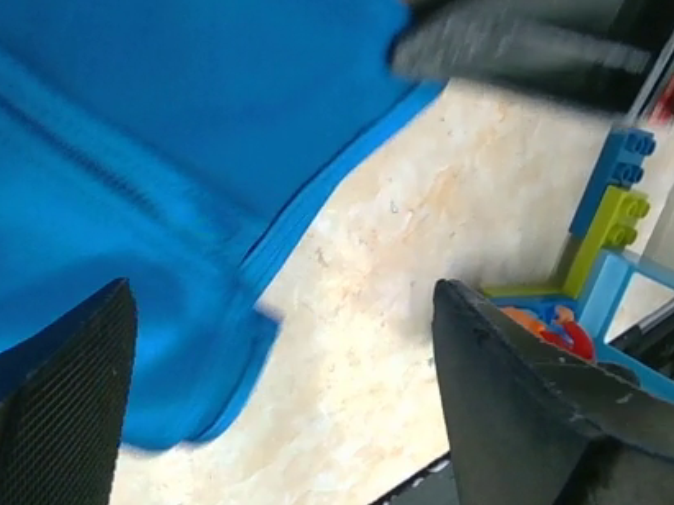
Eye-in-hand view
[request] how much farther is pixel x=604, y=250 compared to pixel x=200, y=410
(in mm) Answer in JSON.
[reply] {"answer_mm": 123}
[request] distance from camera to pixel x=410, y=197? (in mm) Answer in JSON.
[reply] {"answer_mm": 295}
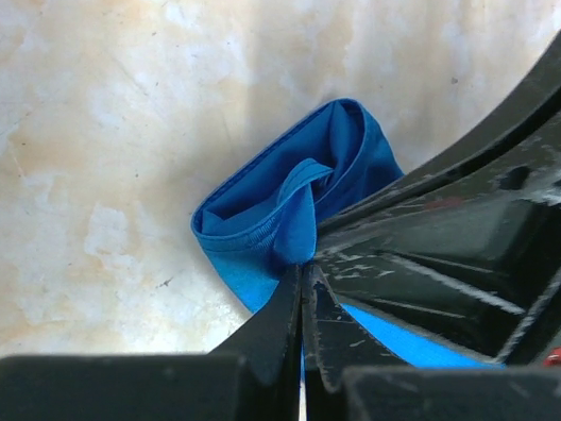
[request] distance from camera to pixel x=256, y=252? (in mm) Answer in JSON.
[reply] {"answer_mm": 150}
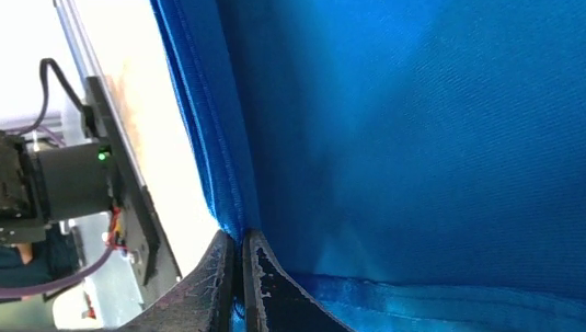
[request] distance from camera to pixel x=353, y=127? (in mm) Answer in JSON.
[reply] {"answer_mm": 130}
